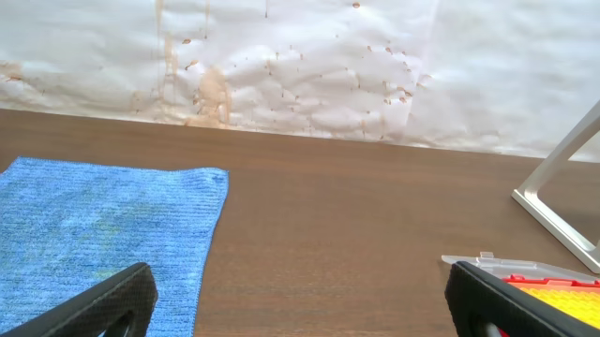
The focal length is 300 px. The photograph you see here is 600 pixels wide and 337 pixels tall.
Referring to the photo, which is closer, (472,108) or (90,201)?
(90,201)

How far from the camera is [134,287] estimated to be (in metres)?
0.089

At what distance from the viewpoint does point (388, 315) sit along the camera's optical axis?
0.939 feet

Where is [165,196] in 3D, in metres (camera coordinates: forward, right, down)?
(0.400, -0.168, 0.035)

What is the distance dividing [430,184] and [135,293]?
20.03 inches

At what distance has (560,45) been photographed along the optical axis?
572 mm

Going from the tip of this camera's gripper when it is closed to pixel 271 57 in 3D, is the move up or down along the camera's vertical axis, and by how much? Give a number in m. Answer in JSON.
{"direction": "up", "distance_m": 0.244}

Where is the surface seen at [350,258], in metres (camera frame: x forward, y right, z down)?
(0.344, 0.065, 0.101)

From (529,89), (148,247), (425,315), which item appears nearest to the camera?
(425,315)

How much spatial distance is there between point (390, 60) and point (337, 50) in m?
0.102

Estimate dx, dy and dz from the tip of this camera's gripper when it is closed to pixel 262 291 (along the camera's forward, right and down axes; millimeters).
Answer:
(197, -29, 82)

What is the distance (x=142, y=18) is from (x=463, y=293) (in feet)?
2.029

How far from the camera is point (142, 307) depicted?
93mm

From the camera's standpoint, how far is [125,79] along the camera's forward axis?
571 millimetres

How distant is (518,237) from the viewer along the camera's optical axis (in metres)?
0.412

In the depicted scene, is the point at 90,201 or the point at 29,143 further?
the point at 29,143

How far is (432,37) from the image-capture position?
0.556m

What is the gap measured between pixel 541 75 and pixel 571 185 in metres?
0.222

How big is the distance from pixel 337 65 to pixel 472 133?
32.8cm

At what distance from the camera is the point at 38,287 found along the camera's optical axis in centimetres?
26.7

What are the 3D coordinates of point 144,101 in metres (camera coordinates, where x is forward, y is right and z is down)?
(0.590, -0.289, -0.133)

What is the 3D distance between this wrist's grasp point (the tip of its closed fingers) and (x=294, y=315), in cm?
20.5

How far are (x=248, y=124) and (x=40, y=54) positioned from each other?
392mm

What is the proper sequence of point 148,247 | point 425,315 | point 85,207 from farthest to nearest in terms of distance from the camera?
point 85,207 > point 148,247 > point 425,315

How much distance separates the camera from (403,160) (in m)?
0.583

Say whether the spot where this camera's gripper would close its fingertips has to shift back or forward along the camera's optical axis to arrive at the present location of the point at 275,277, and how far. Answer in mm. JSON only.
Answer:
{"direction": "forward", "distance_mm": 214}
